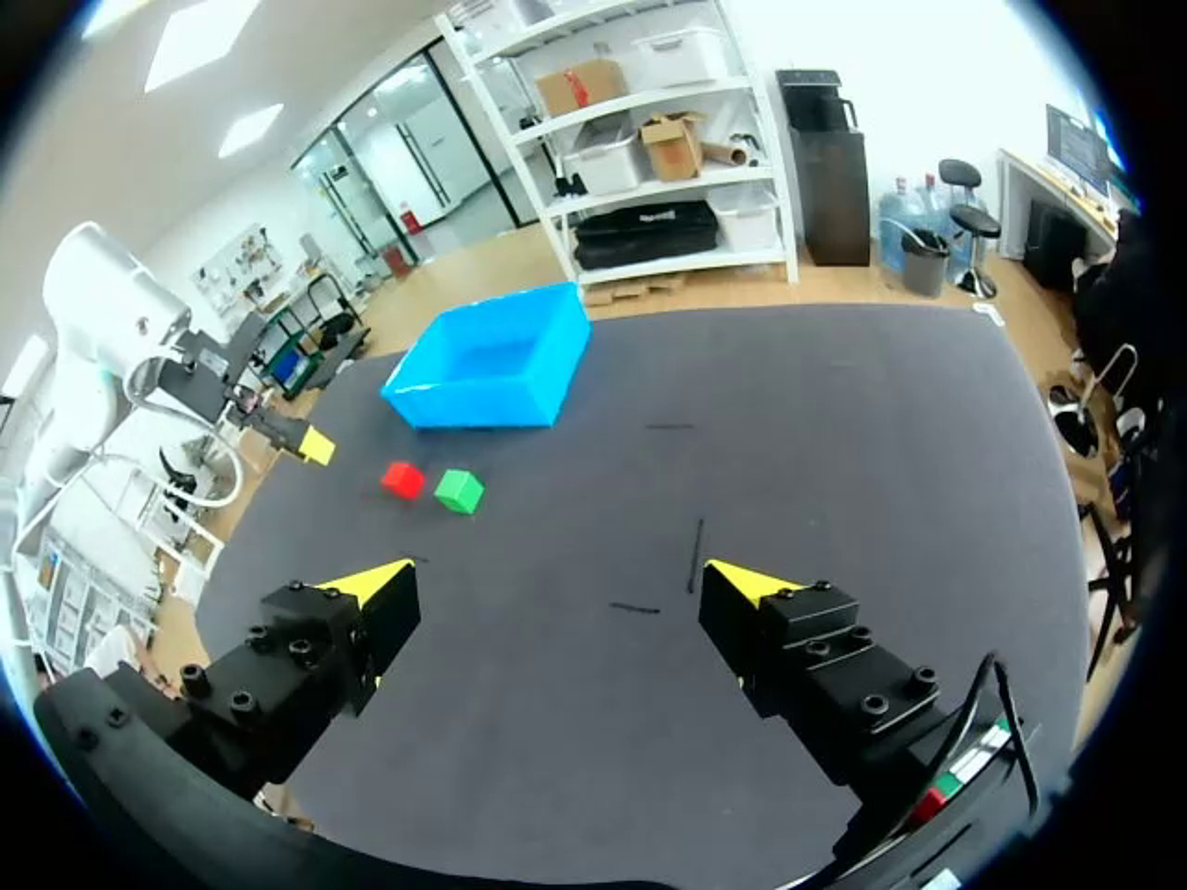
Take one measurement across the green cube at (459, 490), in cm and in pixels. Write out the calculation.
Physical span ~ 4.3 cm
Endpoints: (440, 480), (479, 502)
Span in pixels = sqrt((479 - 440)**2 + (502 - 480)**2) = 45 px
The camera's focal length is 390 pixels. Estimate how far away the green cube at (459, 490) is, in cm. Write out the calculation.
Distance from the camera = focal length * physical span / span in pixels = 390 * 4.3 / 45 = 37.3 cm
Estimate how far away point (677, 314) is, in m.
0.449
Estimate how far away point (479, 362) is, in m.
0.542
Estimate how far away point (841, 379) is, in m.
0.301
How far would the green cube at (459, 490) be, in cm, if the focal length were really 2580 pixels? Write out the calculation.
Distance from the camera = focal length * physical span / span in pixels = 2580 * 4.3 / 45 = 246.5 cm
